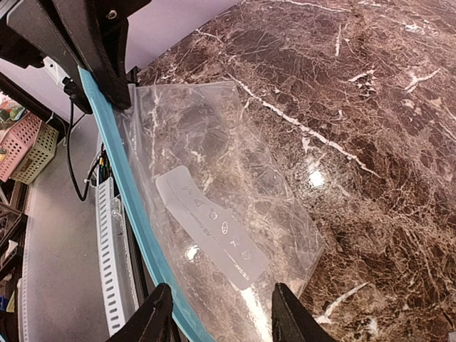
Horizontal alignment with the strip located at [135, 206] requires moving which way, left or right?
left

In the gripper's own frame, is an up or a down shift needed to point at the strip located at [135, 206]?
up

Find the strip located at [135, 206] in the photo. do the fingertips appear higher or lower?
lower

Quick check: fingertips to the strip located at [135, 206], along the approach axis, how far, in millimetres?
19 millimetres

